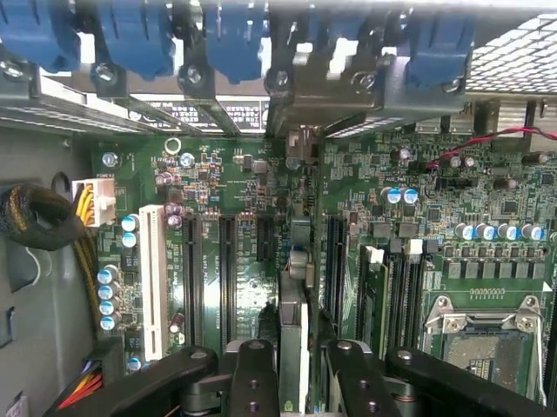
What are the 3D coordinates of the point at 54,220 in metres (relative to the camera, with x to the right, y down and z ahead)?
(-0.093, 0.003, 0.142)

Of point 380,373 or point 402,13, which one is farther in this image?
point 380,373

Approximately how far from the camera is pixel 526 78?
5.16 inches

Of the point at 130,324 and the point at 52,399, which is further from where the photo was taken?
the point at 130,324

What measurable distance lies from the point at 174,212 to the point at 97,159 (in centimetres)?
5.2

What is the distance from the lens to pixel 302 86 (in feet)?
0.267

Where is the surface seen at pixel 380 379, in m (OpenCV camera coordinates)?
(0.026, 0.042, 0.086)

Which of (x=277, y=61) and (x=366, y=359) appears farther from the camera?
(x=366, y=359)

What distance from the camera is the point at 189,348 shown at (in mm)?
102

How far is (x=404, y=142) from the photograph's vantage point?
19.2 centimetres

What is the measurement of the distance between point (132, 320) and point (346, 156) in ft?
0.511

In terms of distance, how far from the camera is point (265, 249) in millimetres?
196

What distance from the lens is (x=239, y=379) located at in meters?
0.086

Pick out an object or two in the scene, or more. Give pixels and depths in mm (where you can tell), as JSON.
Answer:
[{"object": "gpu", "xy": [295, 340]}, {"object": "green motherboard", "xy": [244, 186], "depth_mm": 192}]

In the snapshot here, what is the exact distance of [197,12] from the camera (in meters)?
0.069

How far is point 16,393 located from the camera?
143mm

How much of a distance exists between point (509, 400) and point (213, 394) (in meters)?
0.073

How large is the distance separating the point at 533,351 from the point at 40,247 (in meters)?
0.277
